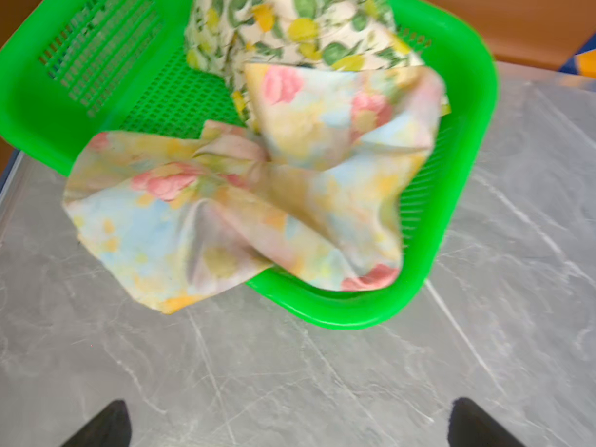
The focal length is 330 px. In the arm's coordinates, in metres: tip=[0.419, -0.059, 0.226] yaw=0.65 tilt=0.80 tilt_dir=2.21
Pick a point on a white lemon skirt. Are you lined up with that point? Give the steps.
White lemon skirt: pixel (281, 6)
Going straight down, the gripper lands at: (286, 374)
Offset right in the image ≈ -0.005 m
Offset up in the image ≈ 0.227 m
Image right, in the arm's axes = (cos(yaw), sin(yaw)) = (cos(0.65), sin(0.65)) = (0.796, 0.605)
Image up, in the arm's axes = (-sin(yaw), cos(yaw)) = (-0.605, 0.796)
Move = offset right * image right + offset up * image up = -0.005 * (0.796, 0.605) + 0.227 * (-0.605, 0.796) = (-0.141, 0.178) m
New position = tip + move = (0.419, -0.059) + (-0.141, 0.178) = (0.278, 0.119) m
Distance to move = sqrt((-0.141)^2 + 0.178^2) = 0.227 m
Lined up (within 0.02 m)? 0.227 >= 0.02, so no
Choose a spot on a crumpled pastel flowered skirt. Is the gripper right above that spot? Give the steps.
Crumpled pastel flowered skirt: pixel (251, 198)
Going straight down, the gripper lands at: (286, 374)
Offset right in the image ≈ -0.023 m
Offset up in the image ≈ 0.100 m
Image right, in the arm's axes = (cos(yaw), sin(yaw)) = (cos(0.65), sin(0.65)) = (0.796, 0.605)
Image up, in the arm's axes = (-sin(yaw), cos(yaw)) = (-0.605, 0.796)
Move = offset right * image right + offset up * image up = -0.023 * (0.796, 0.605) + 0.100 * (-0.605, 0.796) = (-0.079, 0.066) m
New position = tip + move = (0.419, -0.059) + (-0.079, 0.066) = (0.340, 0.007) m
Distance to move = sqrt((-0.079)^2 + 0.066^2) = 0.103 m
Lined up (within 0.02 m)? 0.103 >= 0.02, so no
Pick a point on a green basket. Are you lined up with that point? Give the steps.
Green basket: pixel (48, 91)
Going straight down, the gripper lands at: (286, 374)
Offset right in the image ≈ -0.217 m
Offset up in the image ≈ 0.227 m
Image right, in the arm's axes = (cos(yaw), sin(yaw)) = (cos(0.65), sin(0.65)) = (0.796, 0.605)
Image up, in the arm's axes = (-sin(yaw), cos(yaw)) = (-0.605, 0.796)
Move = offset right * image right + offset up * image up = -0.217 * (0.796, 0.605) + 0.227 * (-0.605, 0.796) = (-0.310, 0.049) m
New position = tip + move = (0.419, -0.059) + (-0.310, 0.049) = (0.109, -0.010) m
Distance to move = sqrt((-0.310)^2 + 0.049^2) = 0.314 m
Lined up (within 0.02 m)? 0.314 >= 0.02, so no
